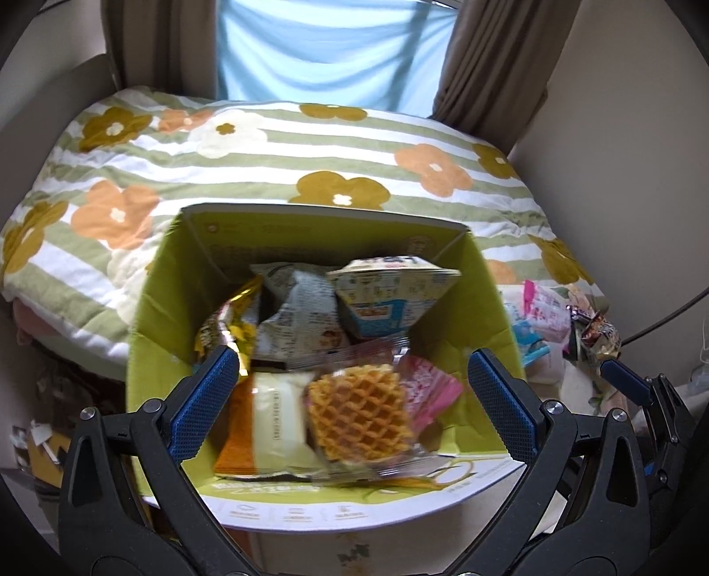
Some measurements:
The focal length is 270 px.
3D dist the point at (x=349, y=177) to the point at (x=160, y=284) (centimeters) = 67
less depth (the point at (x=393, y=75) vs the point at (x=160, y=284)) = point at (x=160, y=284)
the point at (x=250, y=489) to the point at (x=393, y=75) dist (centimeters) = 144
